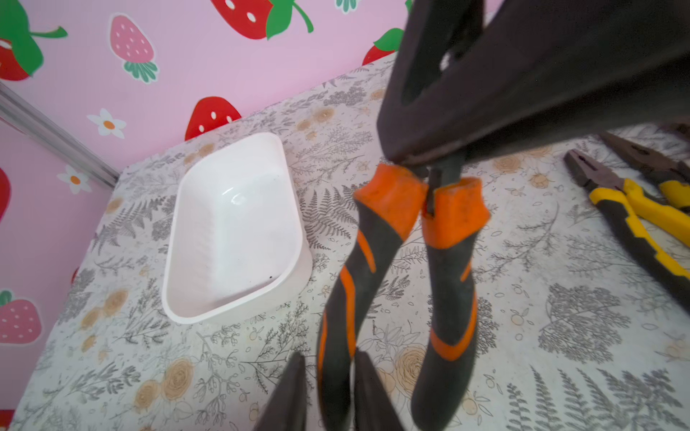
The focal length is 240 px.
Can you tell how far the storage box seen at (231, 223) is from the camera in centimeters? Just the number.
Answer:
35.6
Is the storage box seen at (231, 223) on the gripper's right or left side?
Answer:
left
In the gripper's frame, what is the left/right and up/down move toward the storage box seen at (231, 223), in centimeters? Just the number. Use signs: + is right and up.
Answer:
-15.5, -7.3
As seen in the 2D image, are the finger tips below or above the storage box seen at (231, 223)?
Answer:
below
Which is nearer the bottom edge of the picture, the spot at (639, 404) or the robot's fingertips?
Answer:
the spot at (639, 404)
